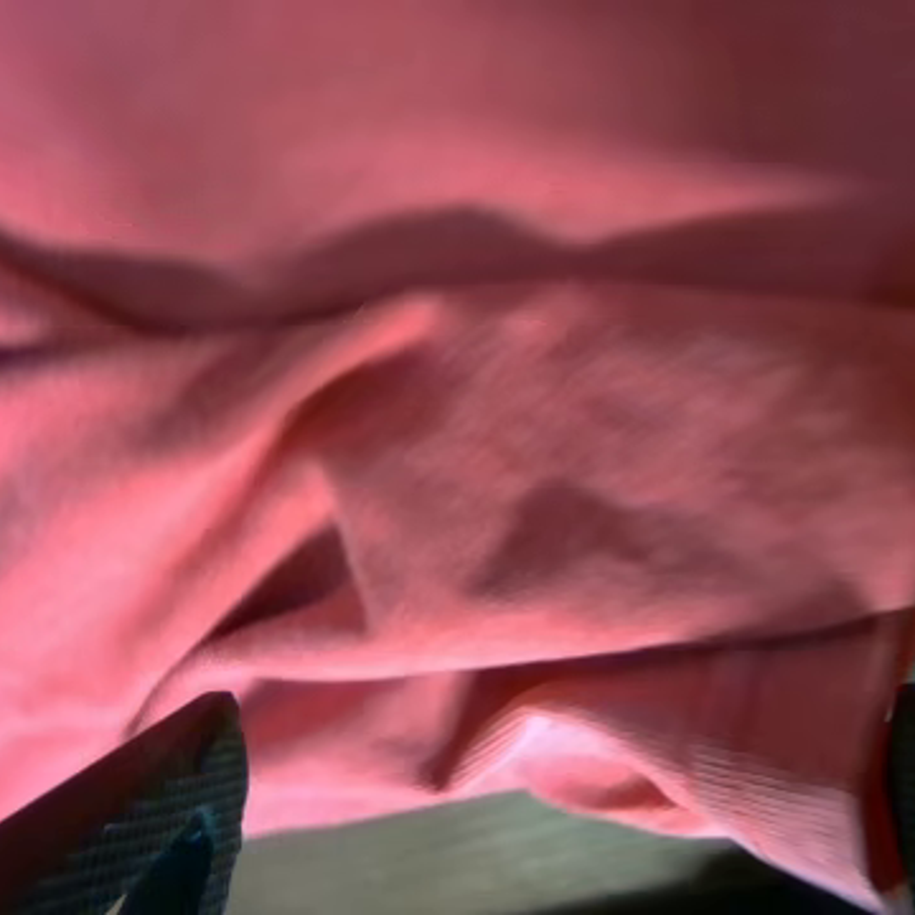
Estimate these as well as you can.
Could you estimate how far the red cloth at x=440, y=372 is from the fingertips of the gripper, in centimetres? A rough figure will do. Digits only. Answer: 6
